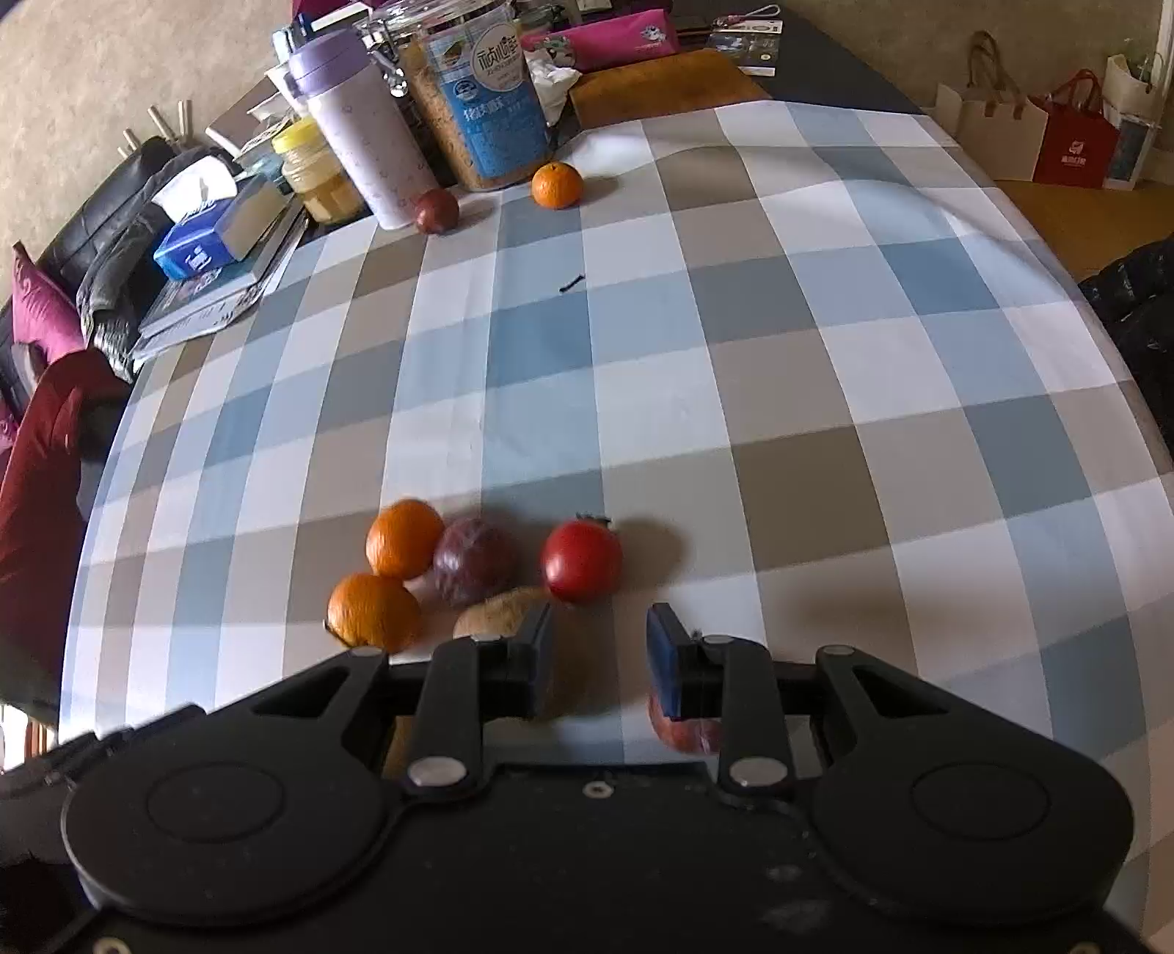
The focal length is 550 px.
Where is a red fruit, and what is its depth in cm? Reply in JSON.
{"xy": [582, 559], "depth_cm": 22.0}
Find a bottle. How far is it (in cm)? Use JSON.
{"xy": [360, 139], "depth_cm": 33.7}
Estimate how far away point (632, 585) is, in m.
0.239
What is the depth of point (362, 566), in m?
0.275
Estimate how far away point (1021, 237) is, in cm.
27.5
